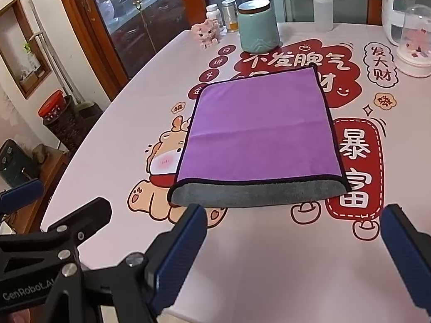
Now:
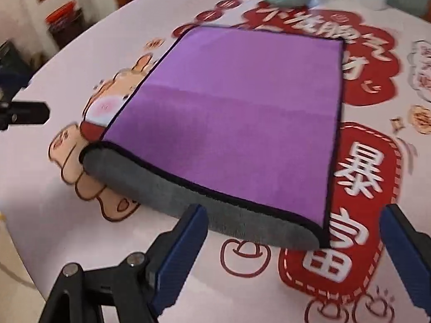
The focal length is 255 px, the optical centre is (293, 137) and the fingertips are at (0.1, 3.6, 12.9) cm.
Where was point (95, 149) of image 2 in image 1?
[177, 187]
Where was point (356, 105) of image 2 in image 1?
[337, 107]
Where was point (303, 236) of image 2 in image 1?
[336, 186]
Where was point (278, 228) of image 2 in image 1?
[320, 186]
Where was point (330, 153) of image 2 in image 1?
[332, 139]
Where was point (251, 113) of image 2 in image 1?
[273, 133]
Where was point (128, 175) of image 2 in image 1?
[212, 193]
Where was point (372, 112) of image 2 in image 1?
[349, 107]
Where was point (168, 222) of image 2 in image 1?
[251, 211]
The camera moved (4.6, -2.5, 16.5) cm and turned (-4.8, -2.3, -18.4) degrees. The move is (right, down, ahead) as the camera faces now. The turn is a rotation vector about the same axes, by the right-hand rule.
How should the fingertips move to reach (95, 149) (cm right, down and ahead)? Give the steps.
Match in image 1: (177, 187)
Lens distortion: too large to triangulate
Depth ≈ 22.9 cm
Right of the camera ≈ -23.0 cm
Down from the camera ≈ 1.4 cm
Offset = (right, down, depth) - fingertips = (-23.0, 1.4, 22.9) - (0.1, 3.6, 12.9) = (-23.1, -2.2, 10.0) cm
Is that point where the fingertips would close? no
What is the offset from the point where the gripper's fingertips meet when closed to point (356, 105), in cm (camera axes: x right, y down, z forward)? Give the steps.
Match in image 1: (337, 107)
Lens distortion: small
Corrected for the turn = (337, 107) rotated by (4.8, 2.3, 18.4) degrees = (359, 103)
Parallax in x = 359 - 356 = 3 px, too small to triangulate
Depth ≈ 34.0 cm
Right of the camera ≈ 8.6 cm
Down from the camera ≈ -4.4 cm
Offset = (right, down, depth) - fingertips = (8.6, -4.4, 34.0) - (0.1, 3.6, 12.9) = (8.5, -8.0, 21.1) cm
Is that point where the fingertips would close? no
